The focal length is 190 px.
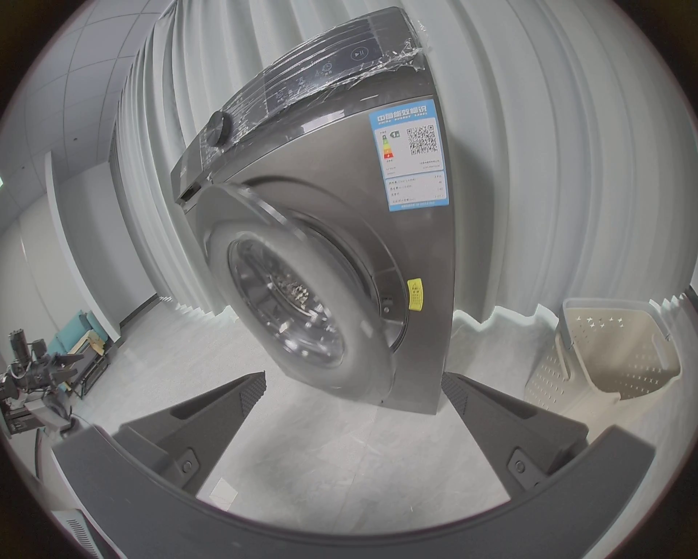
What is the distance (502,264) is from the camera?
0.627 m

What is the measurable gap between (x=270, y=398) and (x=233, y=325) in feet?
2.575

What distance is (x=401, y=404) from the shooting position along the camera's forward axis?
1.544 feet

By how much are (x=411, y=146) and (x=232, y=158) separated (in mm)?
266

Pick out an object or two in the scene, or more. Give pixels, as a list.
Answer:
- door (292,292)

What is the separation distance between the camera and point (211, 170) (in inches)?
10.23

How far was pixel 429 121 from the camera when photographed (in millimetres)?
139

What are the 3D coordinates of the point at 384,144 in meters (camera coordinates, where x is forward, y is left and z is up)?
(0.167, -0.037, 0.140)

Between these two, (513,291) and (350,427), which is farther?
(513,291)

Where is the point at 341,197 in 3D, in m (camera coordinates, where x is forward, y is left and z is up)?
(0.220, 0.009, 0.101)

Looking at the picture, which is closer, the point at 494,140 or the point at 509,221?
the point at 494,140

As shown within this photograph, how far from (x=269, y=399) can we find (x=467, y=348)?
831mm

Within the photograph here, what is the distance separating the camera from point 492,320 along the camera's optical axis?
705mm

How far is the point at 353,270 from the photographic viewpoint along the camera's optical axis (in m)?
0.282

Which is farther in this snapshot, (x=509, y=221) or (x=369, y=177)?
(x=509, y=221)

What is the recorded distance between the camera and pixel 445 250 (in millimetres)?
206

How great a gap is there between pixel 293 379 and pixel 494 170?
1.074 metres

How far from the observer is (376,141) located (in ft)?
0.552
